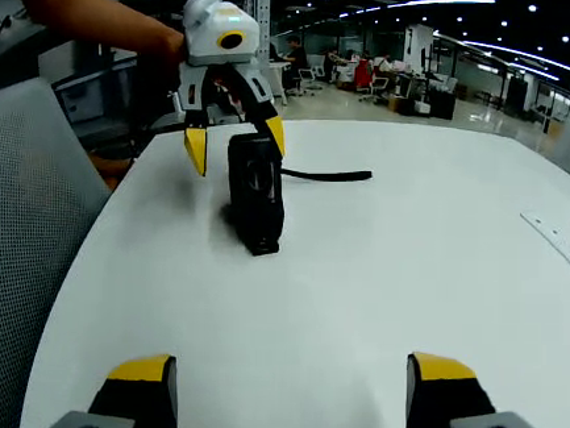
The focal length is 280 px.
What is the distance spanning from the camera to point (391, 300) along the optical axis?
0.641ft

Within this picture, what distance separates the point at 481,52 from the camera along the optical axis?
4231 mm

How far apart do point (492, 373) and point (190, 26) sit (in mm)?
409

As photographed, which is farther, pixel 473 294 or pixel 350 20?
pixel 350 20

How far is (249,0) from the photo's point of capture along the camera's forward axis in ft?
3.81

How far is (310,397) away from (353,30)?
22.433 feet

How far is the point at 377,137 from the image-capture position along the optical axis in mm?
538

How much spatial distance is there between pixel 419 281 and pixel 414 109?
474.4 cm

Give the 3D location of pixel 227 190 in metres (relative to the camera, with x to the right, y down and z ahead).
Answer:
(-0.072, -0.030, 0.339)

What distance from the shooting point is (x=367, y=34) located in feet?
17.05

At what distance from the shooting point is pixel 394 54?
5.19 m

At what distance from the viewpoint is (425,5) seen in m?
4.15

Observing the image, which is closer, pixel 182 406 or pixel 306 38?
pixel 182 406

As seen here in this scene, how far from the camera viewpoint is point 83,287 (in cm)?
19.5

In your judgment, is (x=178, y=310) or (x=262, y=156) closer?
(x=178, y=310)

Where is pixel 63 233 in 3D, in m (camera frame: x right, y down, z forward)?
(-0.249, 0.019, 0.239)

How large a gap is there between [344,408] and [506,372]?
126mm

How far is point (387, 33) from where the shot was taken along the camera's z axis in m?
5.06

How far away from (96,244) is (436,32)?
6.87 metres

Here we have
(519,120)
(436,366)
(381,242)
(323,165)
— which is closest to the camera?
(436,366)

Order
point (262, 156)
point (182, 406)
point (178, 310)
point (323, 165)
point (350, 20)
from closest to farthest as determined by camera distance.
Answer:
point (182, 406)
point (178, 310)
point (262, 156)
point (323, 165)
point (350, 20)

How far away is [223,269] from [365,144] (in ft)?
1.26

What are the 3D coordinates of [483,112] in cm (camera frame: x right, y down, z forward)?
(384.6, -204.1, 415.7)
